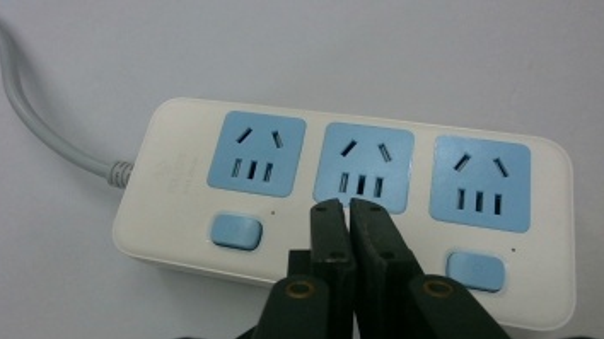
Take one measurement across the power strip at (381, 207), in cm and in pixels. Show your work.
Physical size: about 16.3 cm
Edges: (136, 167), (572, 239)
Apparent size = sqrt((572 - 136)^2 + (239 - 167)^2) = 442 px
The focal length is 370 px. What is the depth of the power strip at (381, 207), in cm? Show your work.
Depth = focal length * physical size / apparent size = 370 * 16.3 / 442 = 13.6 cm
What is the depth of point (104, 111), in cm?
19.5
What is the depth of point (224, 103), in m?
0.15
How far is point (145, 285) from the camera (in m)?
0.16
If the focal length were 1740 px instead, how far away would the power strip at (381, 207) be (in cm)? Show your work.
Depth = focal length * physical size / apparent size = 1740 * 16.3 / 442 = 64.2 cm
